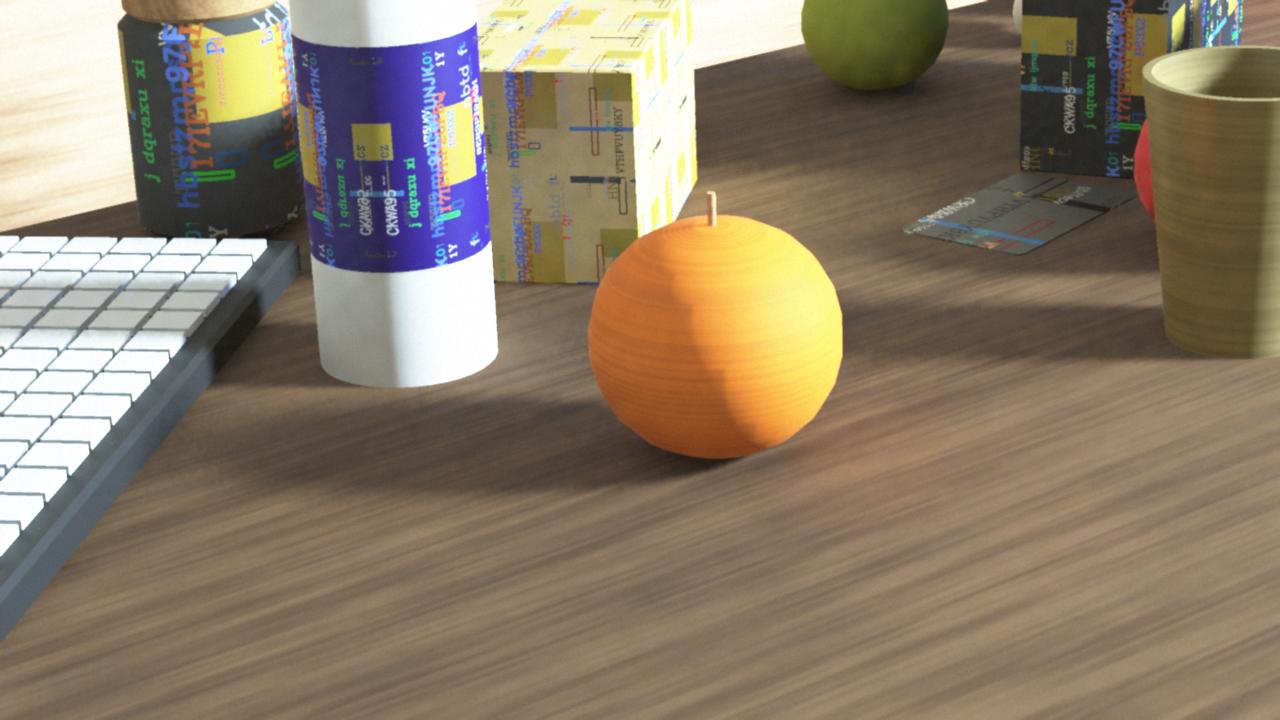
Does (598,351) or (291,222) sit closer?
(598,351)

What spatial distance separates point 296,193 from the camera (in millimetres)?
1022

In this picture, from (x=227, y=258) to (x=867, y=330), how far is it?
0.759 feet

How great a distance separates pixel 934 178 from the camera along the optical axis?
1058 mm

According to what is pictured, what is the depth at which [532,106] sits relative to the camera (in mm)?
934

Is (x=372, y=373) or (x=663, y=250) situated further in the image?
(x=372, y=373)

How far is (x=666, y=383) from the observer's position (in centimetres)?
76.9

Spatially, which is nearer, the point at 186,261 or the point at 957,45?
the point at 186,261

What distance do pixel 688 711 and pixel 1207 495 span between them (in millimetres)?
193

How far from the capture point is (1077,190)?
3.390 ft

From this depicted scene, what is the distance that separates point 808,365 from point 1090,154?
0.314 metres

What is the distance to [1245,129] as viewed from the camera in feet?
2.711

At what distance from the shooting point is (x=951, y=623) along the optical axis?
69.7 centimetres

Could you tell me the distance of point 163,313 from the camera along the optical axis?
89.5cm

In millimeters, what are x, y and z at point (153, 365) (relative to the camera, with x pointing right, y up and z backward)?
(-156, -2, -850)

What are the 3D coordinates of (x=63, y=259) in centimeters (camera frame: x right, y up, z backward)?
(-20.8, 3.6, -95.3)

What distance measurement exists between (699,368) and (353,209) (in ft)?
0.483

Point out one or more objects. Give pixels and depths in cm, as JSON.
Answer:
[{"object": "box", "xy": [584, 131], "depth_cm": 93.4}]
